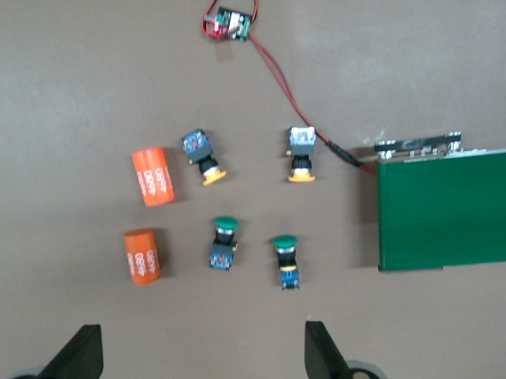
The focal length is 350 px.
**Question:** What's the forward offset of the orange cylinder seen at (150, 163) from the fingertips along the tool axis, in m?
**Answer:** About 0.340 m, forward only.

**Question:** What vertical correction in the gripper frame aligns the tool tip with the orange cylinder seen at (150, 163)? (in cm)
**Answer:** Move the gripper 8.6 cm up.

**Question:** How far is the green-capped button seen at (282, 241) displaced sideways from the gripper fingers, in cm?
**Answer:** That's 9.3 cm to the right.

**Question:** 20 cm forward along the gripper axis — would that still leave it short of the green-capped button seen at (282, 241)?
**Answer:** Yes

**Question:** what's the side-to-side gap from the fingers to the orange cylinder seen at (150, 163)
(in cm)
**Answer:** Looks like 10.1 cm to the left.

